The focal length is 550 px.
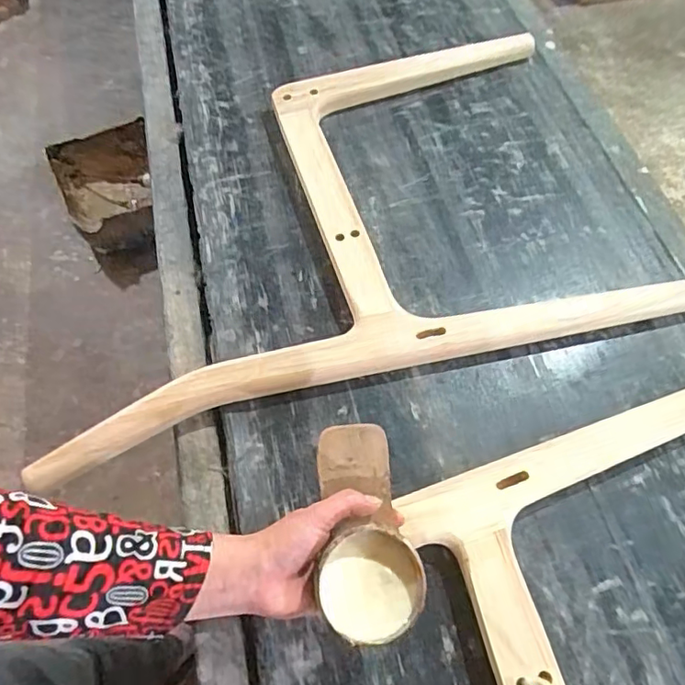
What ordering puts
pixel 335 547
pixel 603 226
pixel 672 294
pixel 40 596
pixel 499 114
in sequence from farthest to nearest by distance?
pixel 499 114 → pixel 603 226 → pixel 672 294 → pixel 335 547 → pixel 40 596

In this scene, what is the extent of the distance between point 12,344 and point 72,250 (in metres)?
0.300

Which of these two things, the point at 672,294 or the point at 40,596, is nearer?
the point at 40,596

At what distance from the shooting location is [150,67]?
87.9 centimetres

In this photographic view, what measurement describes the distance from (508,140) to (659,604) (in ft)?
2.021

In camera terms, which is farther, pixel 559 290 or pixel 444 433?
pixel 559 290

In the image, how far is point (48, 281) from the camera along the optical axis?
1.481 m

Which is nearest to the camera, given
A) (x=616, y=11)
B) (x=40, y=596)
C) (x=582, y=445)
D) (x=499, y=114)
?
(x=40, y=596)

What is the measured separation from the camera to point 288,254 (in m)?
0.697

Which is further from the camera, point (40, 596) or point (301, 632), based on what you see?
point (301, 632)

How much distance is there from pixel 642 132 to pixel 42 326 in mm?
1915

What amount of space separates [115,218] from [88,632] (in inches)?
51.26

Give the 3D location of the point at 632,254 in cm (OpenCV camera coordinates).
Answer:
(37.3, -11.3, 69.1)

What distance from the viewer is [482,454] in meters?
0.569

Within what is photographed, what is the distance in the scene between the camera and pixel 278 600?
0.406 m

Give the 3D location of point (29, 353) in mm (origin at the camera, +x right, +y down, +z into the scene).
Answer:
(-777, 25, 1398)

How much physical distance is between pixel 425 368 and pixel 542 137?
430 millimetres

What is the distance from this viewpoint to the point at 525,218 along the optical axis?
72.5 cm

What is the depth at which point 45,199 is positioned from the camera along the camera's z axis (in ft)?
5.256

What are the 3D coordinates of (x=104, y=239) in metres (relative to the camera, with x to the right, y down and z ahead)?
(-0.642, -0.280, 1.500)

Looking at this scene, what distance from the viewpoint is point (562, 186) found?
749 millimetres

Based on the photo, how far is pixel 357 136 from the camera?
809 mm

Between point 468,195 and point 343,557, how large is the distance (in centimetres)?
51.5
